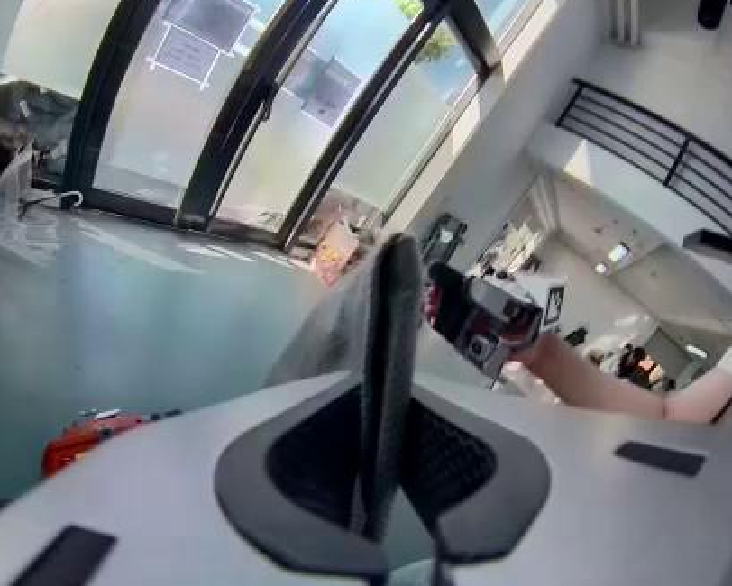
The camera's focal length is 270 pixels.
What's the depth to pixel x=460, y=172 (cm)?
241
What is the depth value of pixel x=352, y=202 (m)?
2.41
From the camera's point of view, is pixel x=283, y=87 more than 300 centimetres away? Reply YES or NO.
NO
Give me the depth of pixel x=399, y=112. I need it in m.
1.91
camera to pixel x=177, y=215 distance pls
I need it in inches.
62
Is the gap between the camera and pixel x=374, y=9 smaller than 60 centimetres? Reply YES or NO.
NO
